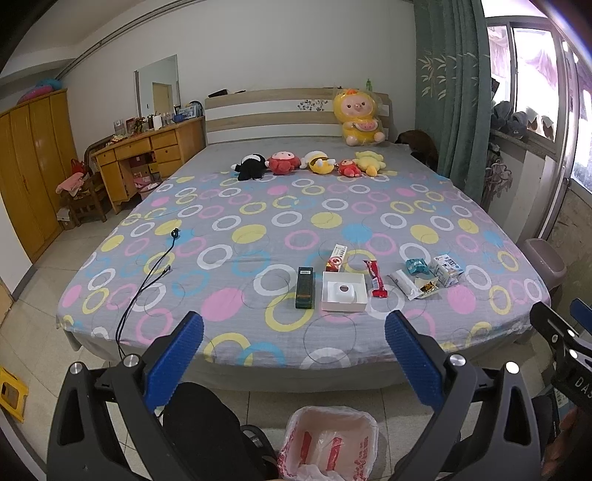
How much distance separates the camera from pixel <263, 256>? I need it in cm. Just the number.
63.2
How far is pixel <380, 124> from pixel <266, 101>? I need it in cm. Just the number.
104.5
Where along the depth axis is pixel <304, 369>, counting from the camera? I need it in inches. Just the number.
15.7
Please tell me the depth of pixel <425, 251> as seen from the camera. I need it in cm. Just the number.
62.7
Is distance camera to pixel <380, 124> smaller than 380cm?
Yep
